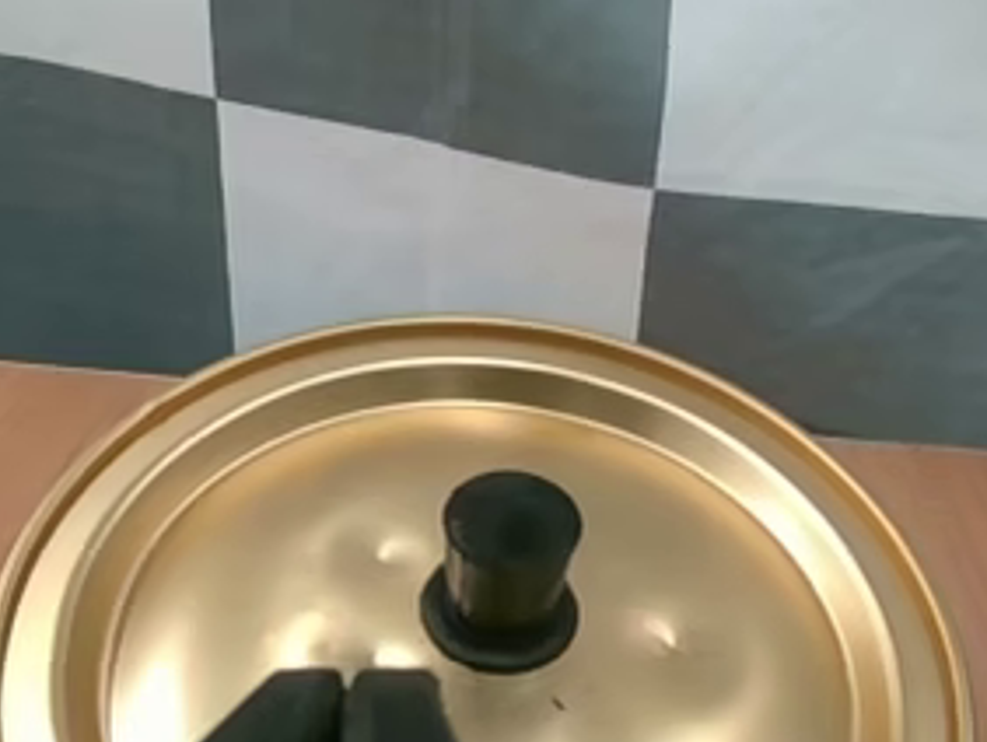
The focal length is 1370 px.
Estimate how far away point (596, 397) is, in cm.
28.3
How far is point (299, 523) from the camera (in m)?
0.254
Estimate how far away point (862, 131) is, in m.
0.438
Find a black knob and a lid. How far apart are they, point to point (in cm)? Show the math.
Black knob: pixel (495, 607), depth ≈ 22.1 cm
Lid: pixel (680, 635), depth ≈ 23.8 cm
Offset in the image plane ≈ 3.3 cm
Depth offset = 23.8 - 22.1 = 1.7 cm
Distance = √(offset in the image plane² + depth offset²) = √(3.3² + 1.7²) = 3.7 cm
